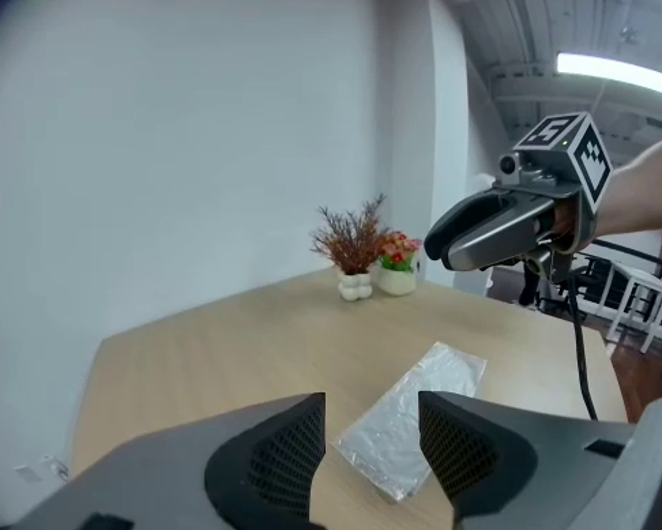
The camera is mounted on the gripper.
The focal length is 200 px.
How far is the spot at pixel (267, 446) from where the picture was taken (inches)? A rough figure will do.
It's 2in away.
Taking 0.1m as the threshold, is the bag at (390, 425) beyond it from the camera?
yep
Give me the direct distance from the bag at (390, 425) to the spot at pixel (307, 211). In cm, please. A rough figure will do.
I get 76cm.
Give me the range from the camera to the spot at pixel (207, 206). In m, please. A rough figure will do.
Looks like 0.59m.
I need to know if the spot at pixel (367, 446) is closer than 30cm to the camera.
yep
